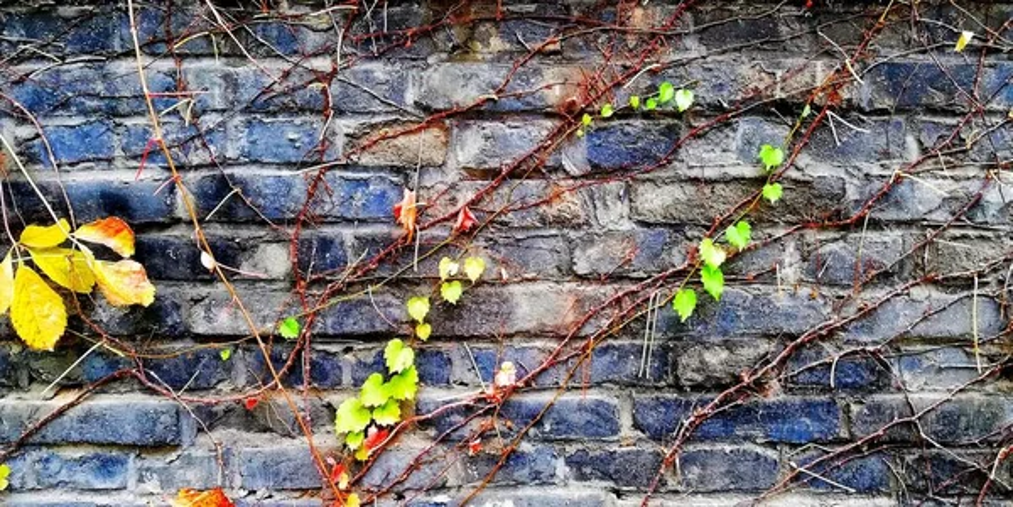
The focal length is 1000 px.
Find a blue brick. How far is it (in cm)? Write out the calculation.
Position in the image: (294, 196)
Edges: (195, 195), (400, 196)
Span in the image = sqrt((400 - 195)^2 + (196 - 195)^2) = 205 px
True span: about 22.9 cm
Distance = focal length * true span / span in the image = 1000 * 22.9 / 205 = 111.7 cm
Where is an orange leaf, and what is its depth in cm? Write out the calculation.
Position in the image: (124, 283)
Edges: (92, 266), (154, 298)
Span in the image = sqrt((154 - 92)^2 + (298 - 266)^2) = 70 px
True span: about 7.6 cm
Distance = focal length * true span / span in the image = 1000 * 7.6 / 70 = 108.6 cm
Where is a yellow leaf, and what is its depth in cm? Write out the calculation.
Position in the image: (36, 310)
Edges: (22, 266), (49, 348)
Span in the image = sqrt((49 - 22)^2 + (348 - 266)^2) = 86 px
True span: about 9.3 cm
Distance = focal length * true span / span in the image = 1000 * 9.3 / 86 = 108.1 cm
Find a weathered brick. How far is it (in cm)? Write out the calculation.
Position in the image: (743, 418)
Edges: (633, 414), (843, 421)
Span in the image = sqrt((843 - 633)^2 + (421 - 414)^2) = 210 px
True span: about 23.6 cm
Distance = focal length * true span / span in the image = 1000 * 23.6 / 210 = 112.4 cm
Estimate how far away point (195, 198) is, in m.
1.11
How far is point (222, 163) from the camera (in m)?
1.11
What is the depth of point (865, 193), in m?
1.12
